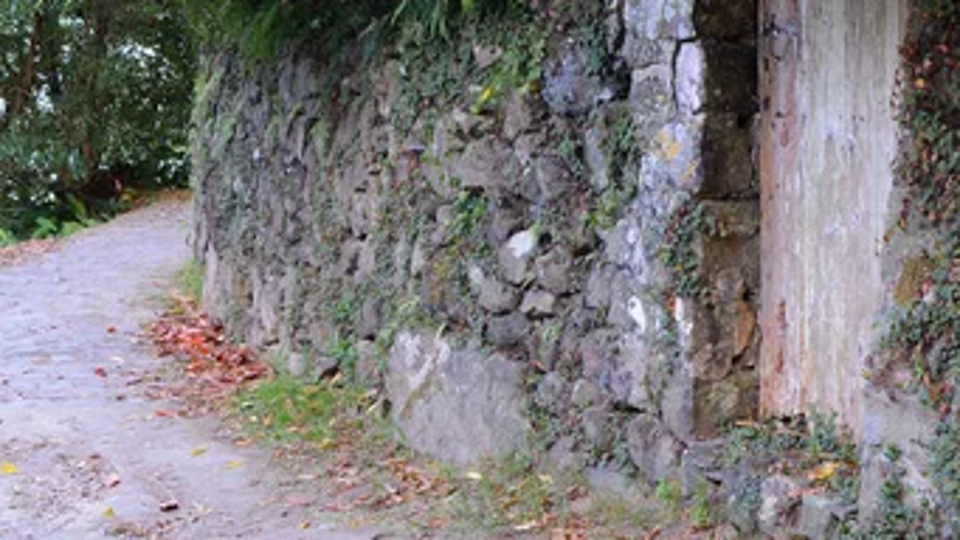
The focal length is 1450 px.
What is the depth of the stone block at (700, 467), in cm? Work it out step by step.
Edge pixels: (704, 440), (704, 494)
Physical size ≈ 18.2 cm
Size in the image = 494 − 440 = 54 px
Distance from the camera = focal length × physical size ÷ size in the image = 1450 × 18.2 ÷ 54 = 488.7 cm
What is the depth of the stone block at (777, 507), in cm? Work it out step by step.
Edge pixels: (778, 474), (778, 533)
Physical size ≈ 18.5 cm
Size in the image = 533 − 474 = 59 px
Distance from the camera = focal length × physical size ÷ size in the image = 1450 × 18.5 ÷ 59 = 454.7 cm
